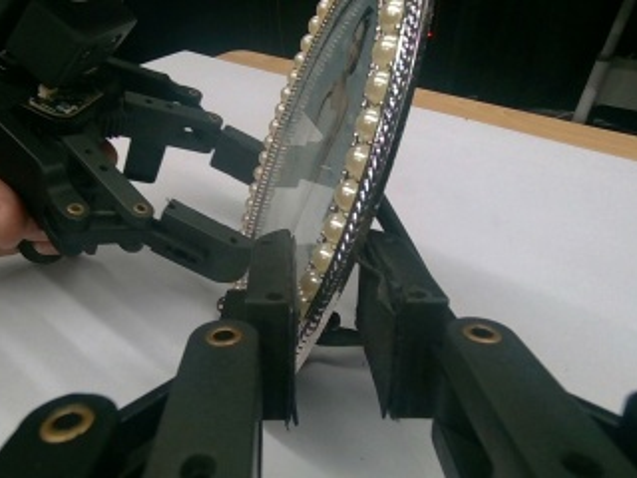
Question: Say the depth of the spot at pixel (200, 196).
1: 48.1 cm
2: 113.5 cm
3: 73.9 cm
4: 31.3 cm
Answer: 4

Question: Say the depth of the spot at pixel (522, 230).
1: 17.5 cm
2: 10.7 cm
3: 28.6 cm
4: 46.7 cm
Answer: 3

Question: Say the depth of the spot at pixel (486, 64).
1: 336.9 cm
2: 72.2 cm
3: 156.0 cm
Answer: 3

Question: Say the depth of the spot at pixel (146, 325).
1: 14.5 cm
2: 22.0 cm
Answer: 2

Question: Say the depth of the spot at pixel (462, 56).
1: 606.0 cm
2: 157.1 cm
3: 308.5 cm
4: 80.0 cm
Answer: 2

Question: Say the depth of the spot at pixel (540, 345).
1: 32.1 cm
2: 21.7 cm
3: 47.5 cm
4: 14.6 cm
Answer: 2

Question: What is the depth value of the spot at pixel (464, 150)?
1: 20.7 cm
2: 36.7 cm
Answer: 2

